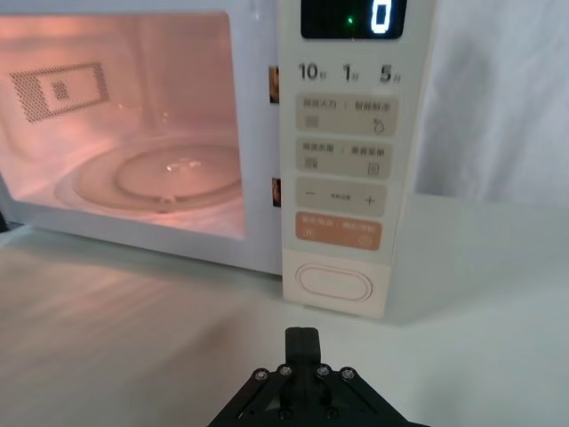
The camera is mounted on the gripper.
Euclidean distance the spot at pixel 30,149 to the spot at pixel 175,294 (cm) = 26.3
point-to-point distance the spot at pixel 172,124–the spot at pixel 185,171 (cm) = 18.9
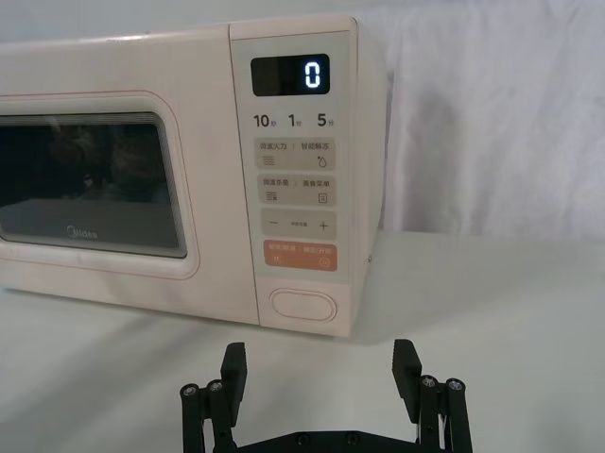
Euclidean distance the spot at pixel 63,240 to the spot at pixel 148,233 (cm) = 10.2
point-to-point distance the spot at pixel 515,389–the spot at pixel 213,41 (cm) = 32.7
